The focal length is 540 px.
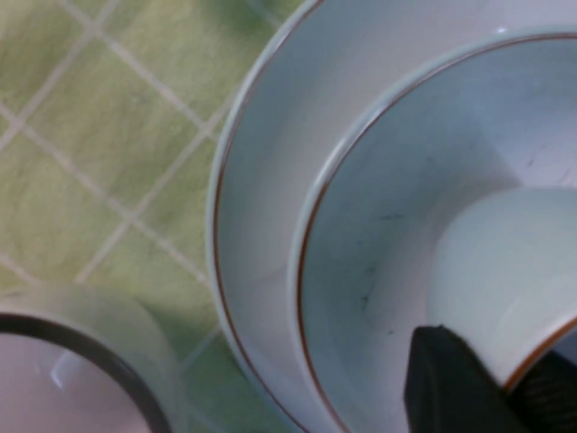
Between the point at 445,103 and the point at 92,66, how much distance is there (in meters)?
0.114

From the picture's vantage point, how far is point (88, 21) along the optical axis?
0.572 feet

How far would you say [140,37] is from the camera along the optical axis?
0.578 ft

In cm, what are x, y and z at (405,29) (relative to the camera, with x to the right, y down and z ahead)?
(3.5, -5.7, 16.8)

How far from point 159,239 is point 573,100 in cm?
14.1

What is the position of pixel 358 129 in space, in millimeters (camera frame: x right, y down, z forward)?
(22, -28, 175)

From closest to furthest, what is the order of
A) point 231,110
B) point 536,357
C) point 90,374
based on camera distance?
point 536,357
point 90,374
point 231,110

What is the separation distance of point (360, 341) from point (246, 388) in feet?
0.148

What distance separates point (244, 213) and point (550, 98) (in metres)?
0.102

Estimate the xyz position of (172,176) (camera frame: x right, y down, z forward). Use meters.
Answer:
(-0.039, -0.014, 0.184)

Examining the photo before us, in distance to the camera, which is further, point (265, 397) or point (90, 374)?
point (265, 397)

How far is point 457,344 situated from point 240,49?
118 millimetres

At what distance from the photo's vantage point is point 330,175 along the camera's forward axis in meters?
0.178

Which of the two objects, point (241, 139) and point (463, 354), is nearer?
point (463, 354)

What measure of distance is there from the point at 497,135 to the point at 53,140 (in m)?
0.146

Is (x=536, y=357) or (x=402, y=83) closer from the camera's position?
(x=536, y=357)

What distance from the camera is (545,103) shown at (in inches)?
6.94

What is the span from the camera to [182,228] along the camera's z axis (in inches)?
7.34

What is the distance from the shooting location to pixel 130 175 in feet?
0.600

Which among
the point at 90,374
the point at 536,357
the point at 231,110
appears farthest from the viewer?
the point at 231,110

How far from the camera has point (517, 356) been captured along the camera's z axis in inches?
3.87

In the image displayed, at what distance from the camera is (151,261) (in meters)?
0.188

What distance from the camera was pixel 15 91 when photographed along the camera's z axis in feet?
0.580
